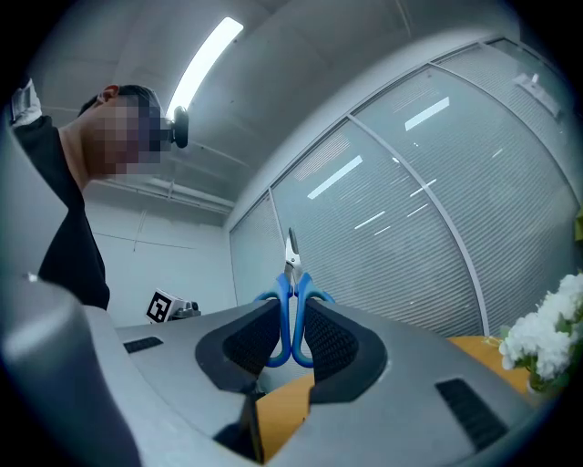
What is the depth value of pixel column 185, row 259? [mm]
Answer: 1633 mm
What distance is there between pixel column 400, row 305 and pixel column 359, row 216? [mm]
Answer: 576 mm
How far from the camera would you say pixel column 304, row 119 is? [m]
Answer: 1.349 m
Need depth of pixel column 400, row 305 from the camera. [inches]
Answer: 22.8 in
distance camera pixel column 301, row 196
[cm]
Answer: 120.6 cm
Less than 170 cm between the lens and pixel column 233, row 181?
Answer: No
